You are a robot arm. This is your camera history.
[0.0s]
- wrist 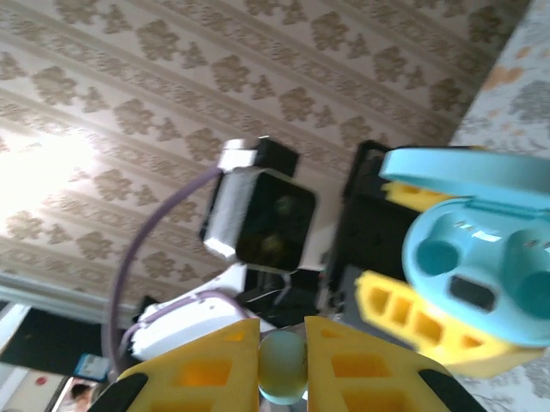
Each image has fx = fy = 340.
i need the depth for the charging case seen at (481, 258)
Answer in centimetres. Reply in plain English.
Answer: The distance from the camera to the charging case seen at (481, 258) is 10.8 cm.
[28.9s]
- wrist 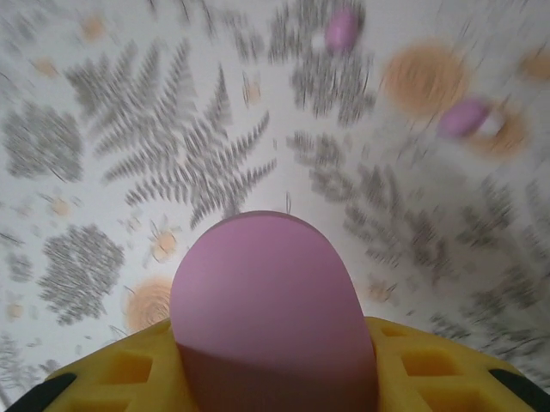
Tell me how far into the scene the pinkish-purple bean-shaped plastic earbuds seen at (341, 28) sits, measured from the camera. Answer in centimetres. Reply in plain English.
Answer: Measured from the camera, the pinkish-purple bean-shaped plastic earbuds seen at (341, 28) are 17.2 cm away.
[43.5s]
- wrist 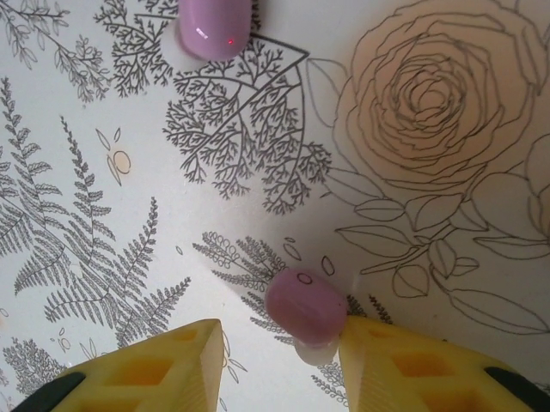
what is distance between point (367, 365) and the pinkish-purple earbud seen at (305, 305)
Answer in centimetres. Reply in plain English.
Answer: As the crow flies, point (367, 365) to the pinkish-purple earbud seen at (305, 305) is 2.0 cm.
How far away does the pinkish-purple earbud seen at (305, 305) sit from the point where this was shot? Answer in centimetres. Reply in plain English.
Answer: Relative to the camera, the pinkish-purple earbud seen at (305, 305) sits at a depth of 8.4 cm.
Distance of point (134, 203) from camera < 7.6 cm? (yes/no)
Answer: No
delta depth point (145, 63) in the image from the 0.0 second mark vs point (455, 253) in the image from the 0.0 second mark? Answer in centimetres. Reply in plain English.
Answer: Point (145, 63) in the image from the 0.0 second mark is farther from the camera than point (455, 253) in the image from the 0.0 second mark by 46.6 cm.
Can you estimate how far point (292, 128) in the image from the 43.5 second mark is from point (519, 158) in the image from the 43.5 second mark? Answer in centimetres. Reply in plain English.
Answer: Taking depth into account, point (519, 158) in the image from the 43.5 second mark and point (292, 128) in the image from the 43.5 second mark are 4.8 cm apart.
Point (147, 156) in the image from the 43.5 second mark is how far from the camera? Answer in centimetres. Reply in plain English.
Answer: The image puts point (147, 156) in the image from the 43.5 second mark at a depth of 10.2 cm.
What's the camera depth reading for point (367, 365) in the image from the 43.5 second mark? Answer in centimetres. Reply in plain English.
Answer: The estimated depth of point (367, 365) in the image from the 43.5 second mark from the camera is 6.9 cm.
